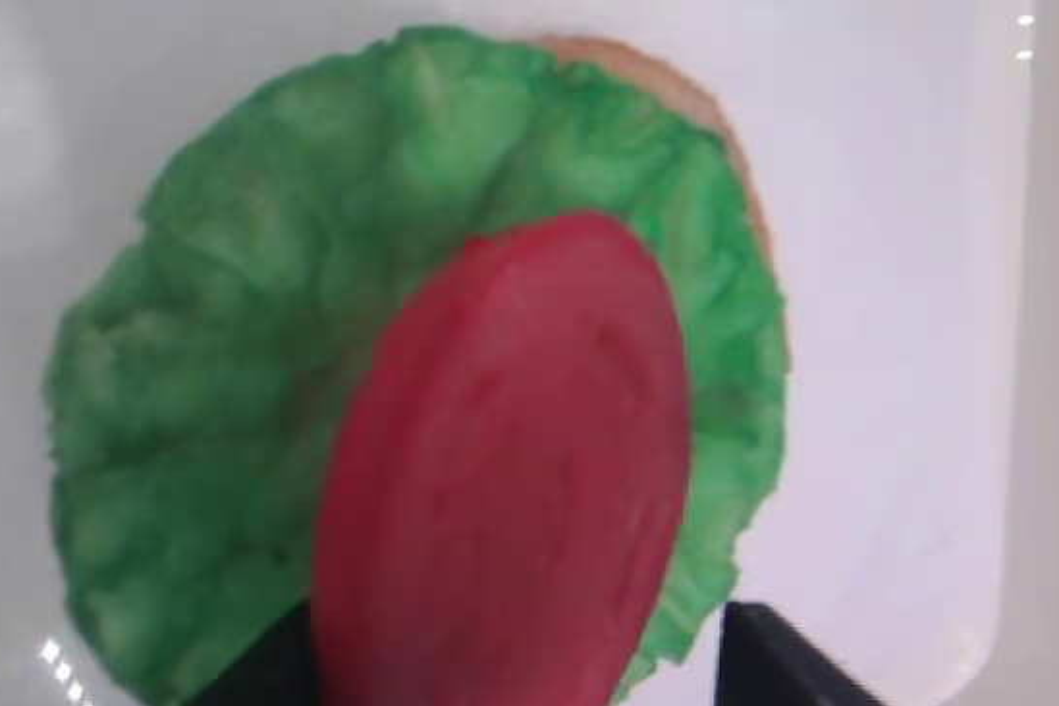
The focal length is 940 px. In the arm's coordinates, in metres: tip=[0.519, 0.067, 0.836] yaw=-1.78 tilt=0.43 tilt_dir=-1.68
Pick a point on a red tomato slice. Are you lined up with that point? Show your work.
Red tomato slice: at (510, 512)
Spot straight below the gripper: (536, 637)
Error right in the picture ≈ -0.005 m
Error up in the picture ≈ 0.019 m
Picture right, in the arm's axes = (cos(yaw), sin(yaw)) = (cos(-1.78), sin(-1.78)) = (-0.208, -0.978)
Picture up, in the arm's axes = (-sin(yaw), cos(yaw)) = (0.978, -0.208)
Move = error right · picture right + error up · picture up = -0.005 · (-0.208, -0.978) + 0.019 · (0.978, -0.208) = (0.020, 0.001) m
Goal = tip + move = (0.519, 0.067) + (0.020, 0.001) = (0.539, 0.068) m
Distance to move = √(0.020² + 0.001²) = 0.02002 m
Lined up (within 0.02 m)? 0.02002 ≥ 0.02, so no
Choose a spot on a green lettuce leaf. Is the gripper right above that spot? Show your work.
Green lettuce leaf: at (218, 386)
Spot straight below the gripper: (536, 637)
Error right in the picture ≈ -0.032 m
Error up in the picture ≈ 0.030 m
Picture right, in the arm's axes = (cos(yaw), sin(yaw)) = (cos(-1.78), sin(-1.78)) = (-0.208, -0.978)
Picture up, in the arm's axes = (-sin(yaw), cos(yaw)) = (0.978, -0.208)
Move = error right · picture right + error up · picture up = -0.032 · (-0.208, -0.978) + 0.030 · (0.978, -0.208) = (0.036, 0.025) m
Goal = tip + move = (0.519, 0.067) + (0.036, 0.025) = (0.555, 0.092) m
Distance to move = √(0.036² + 0.025²) = 0.044 m
Lined up (within 0.02 m)? 0.044 ≥ 0.02, so no
